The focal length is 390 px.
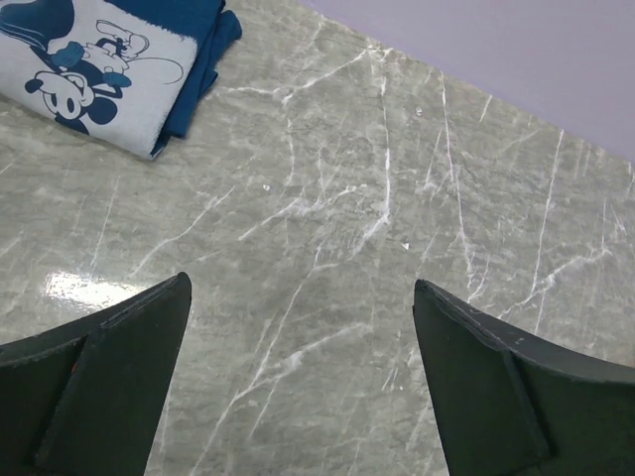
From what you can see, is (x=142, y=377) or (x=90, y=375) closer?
(x=90, y=375)

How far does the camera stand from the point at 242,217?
0.399m

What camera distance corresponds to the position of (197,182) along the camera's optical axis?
39.3 cm

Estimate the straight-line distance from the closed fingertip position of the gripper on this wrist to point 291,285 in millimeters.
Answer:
251

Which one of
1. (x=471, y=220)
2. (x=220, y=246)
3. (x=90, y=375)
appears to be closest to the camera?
(x=90, y=375)

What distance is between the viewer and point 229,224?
39.3 cm

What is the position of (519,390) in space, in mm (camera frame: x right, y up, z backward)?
(38, -28, -72)

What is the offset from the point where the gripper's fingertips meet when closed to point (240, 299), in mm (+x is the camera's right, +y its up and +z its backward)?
(-67, -40, -226)

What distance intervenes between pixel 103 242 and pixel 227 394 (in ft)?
0.578

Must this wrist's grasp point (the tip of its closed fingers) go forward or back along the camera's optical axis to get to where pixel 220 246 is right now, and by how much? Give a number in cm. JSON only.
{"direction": "forward", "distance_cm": 23.4}

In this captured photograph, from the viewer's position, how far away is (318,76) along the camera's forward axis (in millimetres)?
486

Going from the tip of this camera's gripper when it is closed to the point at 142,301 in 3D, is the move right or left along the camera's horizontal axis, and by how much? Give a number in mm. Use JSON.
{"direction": "left", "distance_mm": 45}

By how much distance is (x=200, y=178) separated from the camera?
39.5 cm

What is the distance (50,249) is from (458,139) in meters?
0.502

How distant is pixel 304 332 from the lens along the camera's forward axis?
1.274ft

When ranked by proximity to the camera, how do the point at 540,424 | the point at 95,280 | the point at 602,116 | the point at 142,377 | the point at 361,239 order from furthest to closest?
1. the point at 602,116
2. the point at 361,239
3. the point at 95,280
4. the point at 142,377
5. the point at 540,424

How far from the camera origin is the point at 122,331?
0.323 ft

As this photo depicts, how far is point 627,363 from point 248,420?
0.533 meters

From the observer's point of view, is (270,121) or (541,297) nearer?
(270,121)

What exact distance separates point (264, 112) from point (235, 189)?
104 millimetres

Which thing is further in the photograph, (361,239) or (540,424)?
(361,239)

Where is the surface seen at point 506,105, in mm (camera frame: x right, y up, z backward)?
(298, 211, -603)

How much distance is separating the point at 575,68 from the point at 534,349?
2.011ft

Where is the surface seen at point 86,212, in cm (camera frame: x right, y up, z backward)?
(-20.7, 2.5, -34.8)

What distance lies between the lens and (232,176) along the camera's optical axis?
1.340 ft

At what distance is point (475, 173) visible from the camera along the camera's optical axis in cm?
53.7

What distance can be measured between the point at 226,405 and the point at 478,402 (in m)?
0.302
